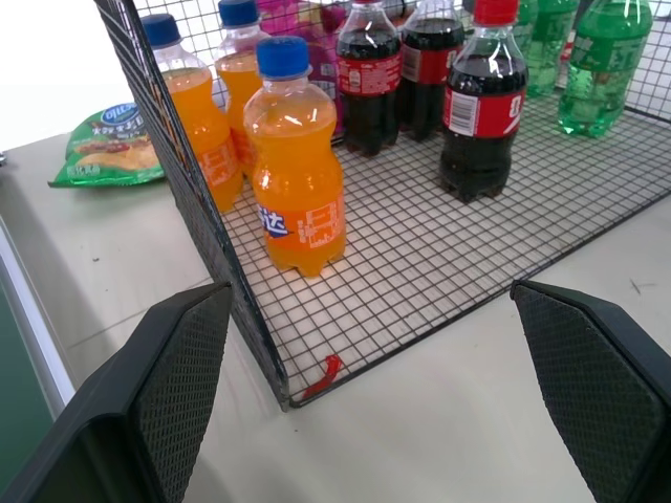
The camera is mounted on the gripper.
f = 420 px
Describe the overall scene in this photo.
A black wire mesh basket on a pale surface holds several bottled soft drinks, with some snack packaging behind them. A green snack bag lies on the surface outside the basket, to the left. Two dark gripper fingers reach in from the bottom of the view.
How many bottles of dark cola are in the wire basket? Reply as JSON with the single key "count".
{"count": 3}
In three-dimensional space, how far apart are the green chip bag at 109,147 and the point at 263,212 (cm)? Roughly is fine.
~26 centimeters.
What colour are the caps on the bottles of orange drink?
The caps on the orange drink bottles are blue.
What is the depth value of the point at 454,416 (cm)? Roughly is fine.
~22 centimeters.
